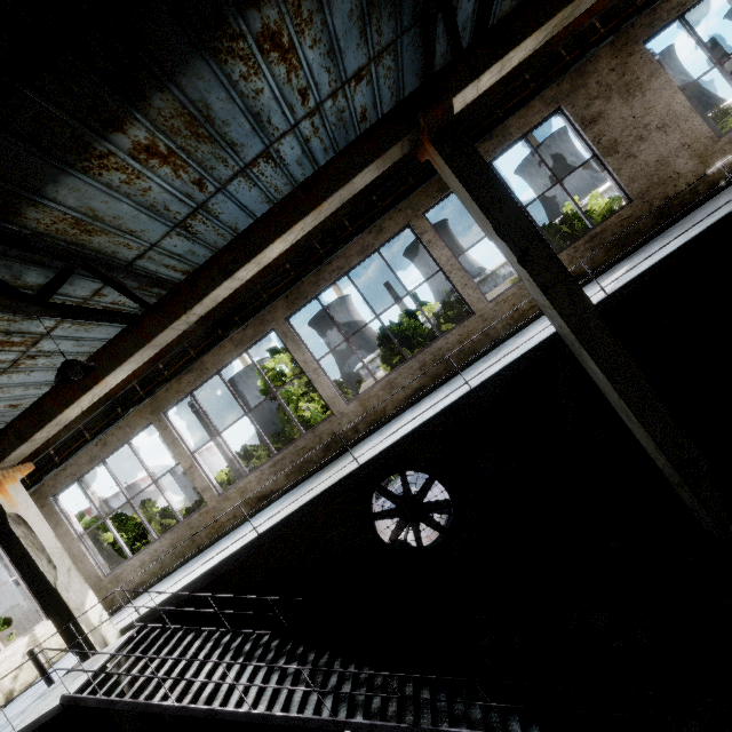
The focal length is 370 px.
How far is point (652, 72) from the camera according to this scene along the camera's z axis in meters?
7.79

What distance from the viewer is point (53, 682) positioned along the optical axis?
21.0ft

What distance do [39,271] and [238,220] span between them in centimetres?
353

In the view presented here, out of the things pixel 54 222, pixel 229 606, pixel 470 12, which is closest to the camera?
pixel 54 222

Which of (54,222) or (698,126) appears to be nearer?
(54,222)

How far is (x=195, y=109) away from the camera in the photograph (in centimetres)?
505

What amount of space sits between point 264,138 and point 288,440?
22246 mm

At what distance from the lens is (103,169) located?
4996mm

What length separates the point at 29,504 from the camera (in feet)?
22.8

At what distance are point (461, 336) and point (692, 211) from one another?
5.47 m

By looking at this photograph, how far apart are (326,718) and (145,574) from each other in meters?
7.58

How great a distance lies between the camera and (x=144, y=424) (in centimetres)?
953

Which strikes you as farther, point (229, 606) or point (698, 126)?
point (229, 606)

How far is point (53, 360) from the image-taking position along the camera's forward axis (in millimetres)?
8016

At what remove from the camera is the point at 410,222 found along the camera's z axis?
27.9 feet

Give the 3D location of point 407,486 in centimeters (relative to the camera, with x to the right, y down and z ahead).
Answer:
(100, 288, 873)

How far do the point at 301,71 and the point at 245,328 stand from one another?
5.40 meters

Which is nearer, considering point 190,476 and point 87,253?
point 87,253

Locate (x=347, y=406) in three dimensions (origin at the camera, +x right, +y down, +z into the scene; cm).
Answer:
(-46, 98, 887)

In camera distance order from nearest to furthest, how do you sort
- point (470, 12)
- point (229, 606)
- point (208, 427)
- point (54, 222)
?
point (54, 222)
point (470, 12)
point (229, 606)
point (208, 427)

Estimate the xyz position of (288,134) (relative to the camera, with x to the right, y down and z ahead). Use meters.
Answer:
(-1.38, -4.13, 6.53)

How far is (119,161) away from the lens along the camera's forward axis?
16.5 feet

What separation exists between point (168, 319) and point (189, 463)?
4882mm
